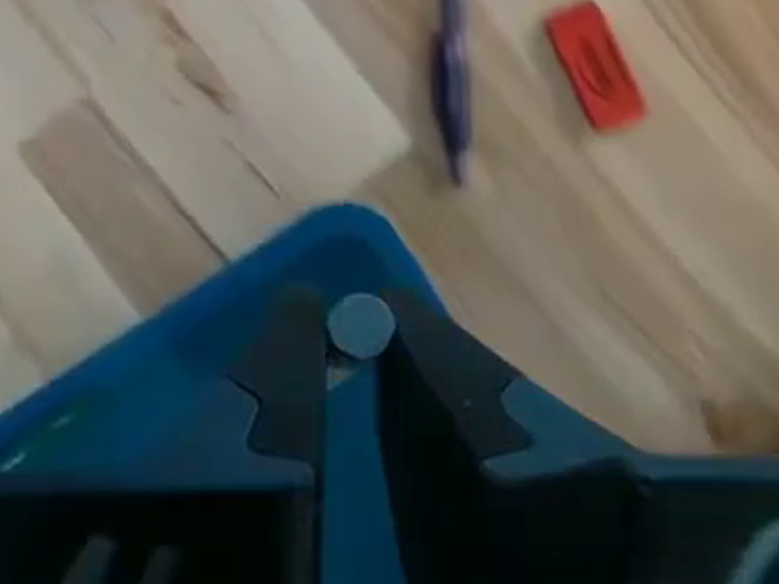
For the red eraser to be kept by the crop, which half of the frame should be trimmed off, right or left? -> left
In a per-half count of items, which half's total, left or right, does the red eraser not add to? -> left
